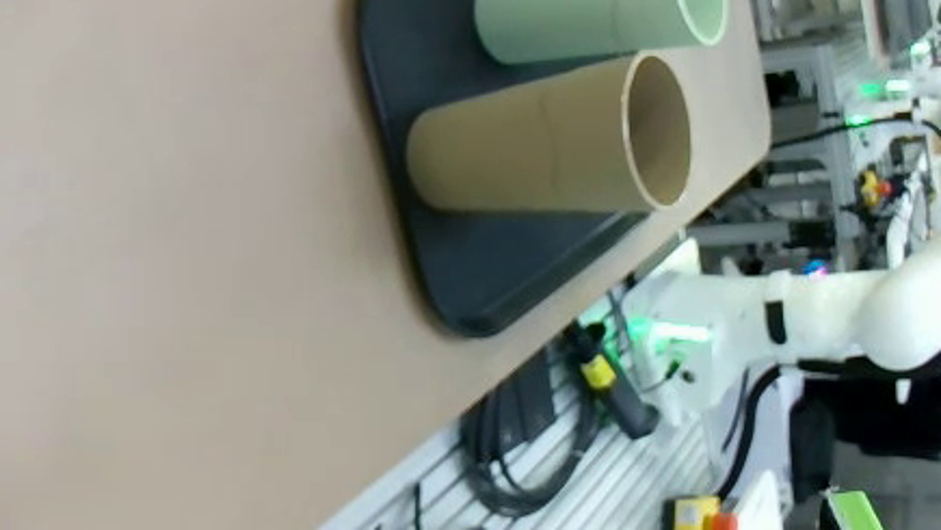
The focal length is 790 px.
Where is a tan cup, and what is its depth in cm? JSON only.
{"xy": [591, 137], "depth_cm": 39.3}
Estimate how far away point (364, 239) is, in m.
0.448
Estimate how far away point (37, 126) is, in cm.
28.1
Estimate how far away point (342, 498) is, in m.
0.419
